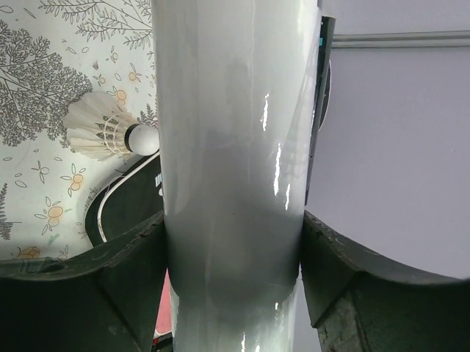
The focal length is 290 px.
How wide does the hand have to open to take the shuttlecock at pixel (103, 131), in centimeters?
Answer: 7.1 cm
